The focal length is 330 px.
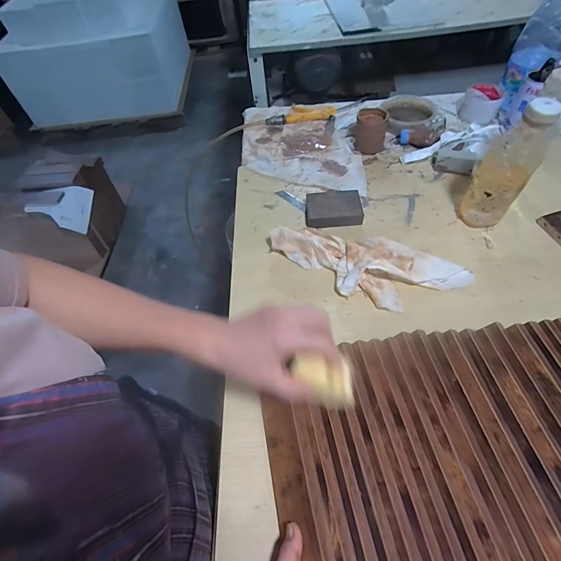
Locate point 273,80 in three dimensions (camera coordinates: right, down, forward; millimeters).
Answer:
(-24, -738, 1233)

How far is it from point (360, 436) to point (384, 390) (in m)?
0.065

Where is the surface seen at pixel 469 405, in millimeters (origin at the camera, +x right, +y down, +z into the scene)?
(212, 141, 376)

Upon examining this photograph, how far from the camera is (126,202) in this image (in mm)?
1976

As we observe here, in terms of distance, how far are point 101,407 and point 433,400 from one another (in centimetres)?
34.2

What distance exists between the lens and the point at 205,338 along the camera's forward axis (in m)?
0.335

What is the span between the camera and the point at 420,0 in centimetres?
120.2

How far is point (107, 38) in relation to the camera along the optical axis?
205.8cm

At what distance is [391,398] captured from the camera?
39.3cm

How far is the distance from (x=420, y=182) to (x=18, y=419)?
2.298ft

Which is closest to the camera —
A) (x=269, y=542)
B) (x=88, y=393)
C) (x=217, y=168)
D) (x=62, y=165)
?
(x=88, y=393)

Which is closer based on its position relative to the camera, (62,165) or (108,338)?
(108,338)

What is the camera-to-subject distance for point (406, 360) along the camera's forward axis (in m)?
0.416

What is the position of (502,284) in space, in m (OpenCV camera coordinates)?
(0.350, 0.007, 0.527)

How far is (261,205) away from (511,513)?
568 millimetres

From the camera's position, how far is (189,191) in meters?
2.065

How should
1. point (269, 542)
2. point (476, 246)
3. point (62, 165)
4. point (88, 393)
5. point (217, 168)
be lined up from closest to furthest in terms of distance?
point (88, 393)
point (269, 542)
point (476, 246)
point (62, 165)
point (217, 168)

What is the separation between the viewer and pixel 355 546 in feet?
1.038

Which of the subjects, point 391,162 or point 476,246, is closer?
point 476,246

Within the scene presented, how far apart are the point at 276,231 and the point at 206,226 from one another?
1396 mm

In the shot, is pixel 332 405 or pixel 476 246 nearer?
pixel 332 405

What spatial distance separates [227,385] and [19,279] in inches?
10.53

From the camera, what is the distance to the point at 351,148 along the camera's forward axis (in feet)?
2.480
